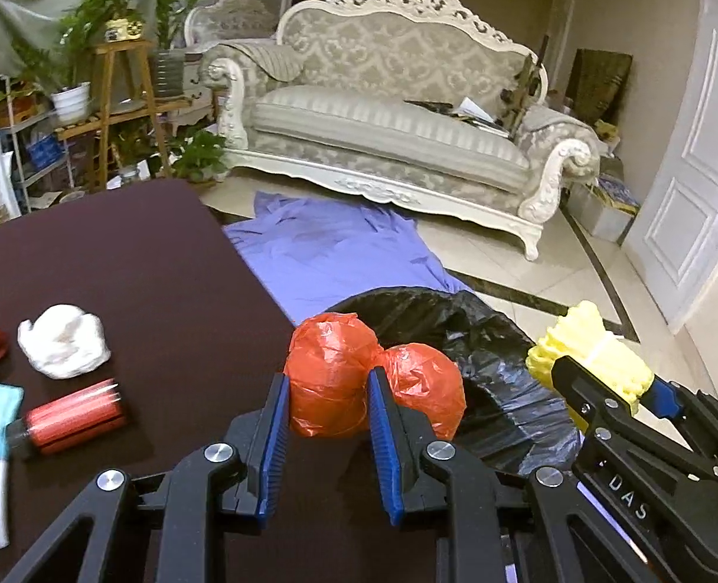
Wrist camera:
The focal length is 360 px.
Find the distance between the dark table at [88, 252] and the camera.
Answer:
Its depth is about 227 mm.
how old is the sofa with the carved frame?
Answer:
Can't tell from the photo
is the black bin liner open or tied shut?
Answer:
Open
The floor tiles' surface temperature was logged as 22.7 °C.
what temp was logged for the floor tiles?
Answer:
22.7 °C
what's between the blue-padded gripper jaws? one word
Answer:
Bag
